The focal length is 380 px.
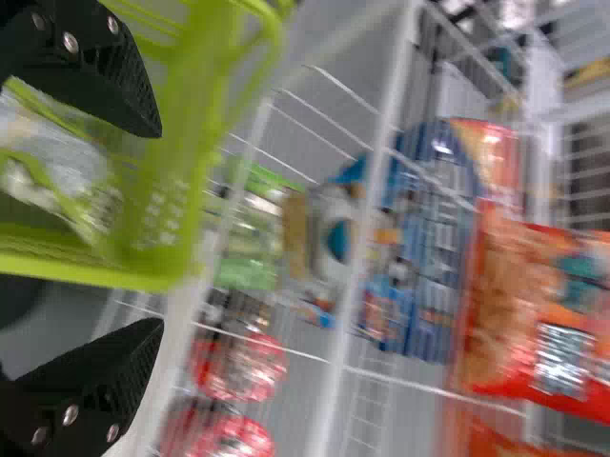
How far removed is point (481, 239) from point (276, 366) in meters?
0.361

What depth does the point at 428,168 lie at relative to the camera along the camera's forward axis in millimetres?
404

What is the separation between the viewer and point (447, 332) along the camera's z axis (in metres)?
0.370

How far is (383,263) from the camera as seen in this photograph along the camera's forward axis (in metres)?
0.406

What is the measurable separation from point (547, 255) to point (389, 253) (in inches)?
5.78

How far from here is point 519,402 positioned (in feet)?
1.155

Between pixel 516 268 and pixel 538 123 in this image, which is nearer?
pixel 516 268

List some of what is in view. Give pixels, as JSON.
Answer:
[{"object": "pale packet", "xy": [57, 171]}]

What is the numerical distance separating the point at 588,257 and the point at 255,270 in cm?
55.4

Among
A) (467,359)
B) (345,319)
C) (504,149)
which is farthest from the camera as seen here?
(504,149)

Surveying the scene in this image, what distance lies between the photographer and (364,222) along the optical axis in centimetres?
25.8

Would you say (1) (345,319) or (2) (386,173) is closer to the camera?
(1) (345,319)

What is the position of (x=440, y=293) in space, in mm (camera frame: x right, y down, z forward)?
(132, 68, 377)

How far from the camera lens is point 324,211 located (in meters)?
0.468

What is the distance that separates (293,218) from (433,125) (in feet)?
0.685

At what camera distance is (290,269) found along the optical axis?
0.482 metres

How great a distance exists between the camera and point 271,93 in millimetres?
524

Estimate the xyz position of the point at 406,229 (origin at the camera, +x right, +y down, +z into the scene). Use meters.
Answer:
(0.105, 0.004, 0.405)
